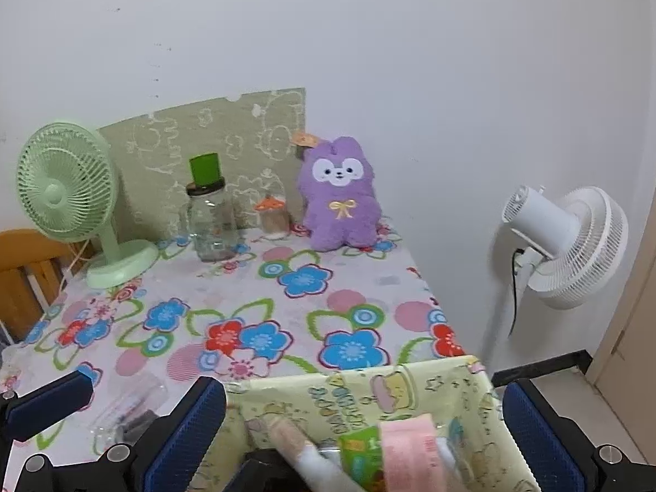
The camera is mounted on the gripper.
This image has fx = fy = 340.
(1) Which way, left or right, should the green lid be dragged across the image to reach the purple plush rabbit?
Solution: right
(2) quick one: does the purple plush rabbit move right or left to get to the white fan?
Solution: right
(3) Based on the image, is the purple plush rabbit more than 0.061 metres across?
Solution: yes
